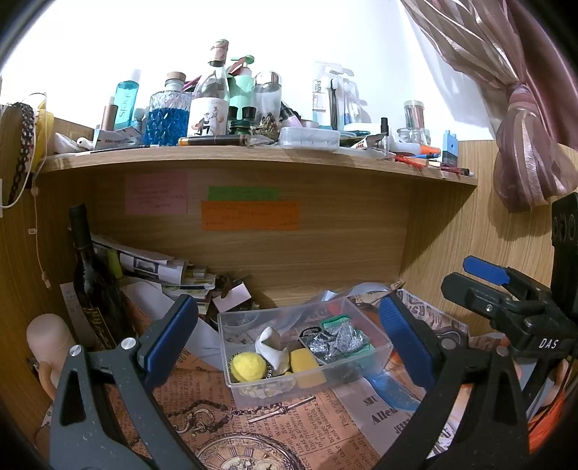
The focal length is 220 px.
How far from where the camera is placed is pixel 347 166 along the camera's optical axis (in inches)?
9.75

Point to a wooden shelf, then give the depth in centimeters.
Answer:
(253,156), 22.1 centimeters

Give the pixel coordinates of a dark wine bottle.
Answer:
[90, 275]

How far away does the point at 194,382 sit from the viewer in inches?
10.54

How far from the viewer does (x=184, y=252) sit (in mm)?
434

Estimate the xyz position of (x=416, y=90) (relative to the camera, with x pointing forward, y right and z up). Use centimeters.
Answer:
(47.3, 37.7, 42.4)

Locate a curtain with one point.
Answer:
[524,119]

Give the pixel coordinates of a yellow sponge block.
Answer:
(306,366)

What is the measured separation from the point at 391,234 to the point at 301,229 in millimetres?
250

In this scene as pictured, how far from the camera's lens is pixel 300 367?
28.5 cm

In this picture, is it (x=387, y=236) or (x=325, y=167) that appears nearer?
(x=325, y=167)

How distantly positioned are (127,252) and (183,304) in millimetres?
277

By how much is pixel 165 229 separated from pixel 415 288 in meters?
0.625

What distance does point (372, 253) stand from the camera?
54.8 cm

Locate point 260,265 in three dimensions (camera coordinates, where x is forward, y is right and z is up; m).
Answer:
(0.482, -0.062, -0.070)

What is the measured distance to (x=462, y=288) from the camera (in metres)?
0.110

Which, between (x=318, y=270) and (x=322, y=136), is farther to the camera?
(x=318, y=270)

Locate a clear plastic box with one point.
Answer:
[376, 353]

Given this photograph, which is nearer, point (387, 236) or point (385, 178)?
point (385, 178)

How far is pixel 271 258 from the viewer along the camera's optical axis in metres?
0.485

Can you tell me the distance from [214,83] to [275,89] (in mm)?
113

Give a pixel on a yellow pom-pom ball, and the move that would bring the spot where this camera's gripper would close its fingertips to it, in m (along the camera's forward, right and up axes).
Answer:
(247, 366), offset (0.123, -0.054, -0.141)

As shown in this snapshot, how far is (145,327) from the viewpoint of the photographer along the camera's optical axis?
0.268 m
